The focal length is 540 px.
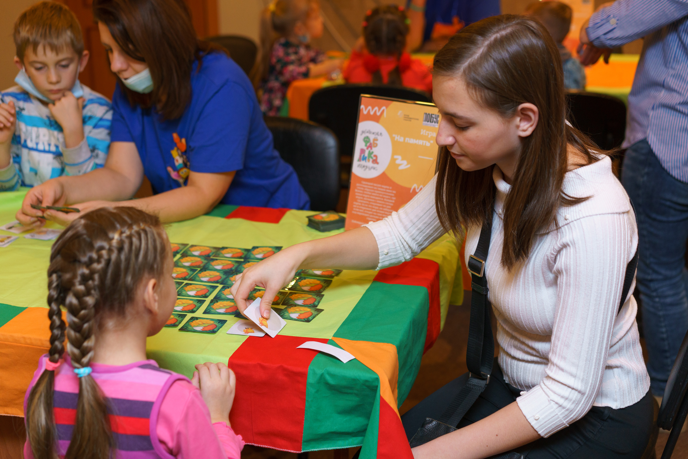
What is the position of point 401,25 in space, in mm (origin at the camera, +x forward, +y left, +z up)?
(3191, -343, 1211)

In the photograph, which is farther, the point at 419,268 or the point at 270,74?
the point at 270,74

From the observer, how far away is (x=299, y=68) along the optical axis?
3707 mm

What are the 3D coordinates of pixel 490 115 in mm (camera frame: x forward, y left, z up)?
(875, -238, 185)

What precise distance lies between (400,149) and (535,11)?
2.27 meters

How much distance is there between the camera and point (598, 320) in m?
0.86

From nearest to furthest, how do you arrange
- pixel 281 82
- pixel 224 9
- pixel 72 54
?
1. pixel 72 54
2. pixel 281 82
3. pixel 224 9

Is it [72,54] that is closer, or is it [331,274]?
[331,274]

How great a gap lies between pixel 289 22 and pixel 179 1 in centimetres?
246

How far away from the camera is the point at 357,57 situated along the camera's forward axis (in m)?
3.52

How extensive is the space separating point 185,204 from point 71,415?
2.46 ft

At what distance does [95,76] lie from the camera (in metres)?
4.31

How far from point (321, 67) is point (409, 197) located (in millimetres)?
2637

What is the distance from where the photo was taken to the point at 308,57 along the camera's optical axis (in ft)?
12.5

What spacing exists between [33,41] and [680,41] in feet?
6.13

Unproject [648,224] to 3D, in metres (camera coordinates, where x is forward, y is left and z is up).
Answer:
(1.68, -0.95, 0.02)

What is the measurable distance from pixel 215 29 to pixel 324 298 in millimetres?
5003

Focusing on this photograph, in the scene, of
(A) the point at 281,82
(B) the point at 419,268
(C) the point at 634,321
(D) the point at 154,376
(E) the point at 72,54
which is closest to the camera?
(D) the point at 154,376

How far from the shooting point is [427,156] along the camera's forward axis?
133 centimetres

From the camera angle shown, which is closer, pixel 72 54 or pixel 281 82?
pixel 72 54

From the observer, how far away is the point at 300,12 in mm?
3902

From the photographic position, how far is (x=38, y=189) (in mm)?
1423

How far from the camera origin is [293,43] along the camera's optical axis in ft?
12.5
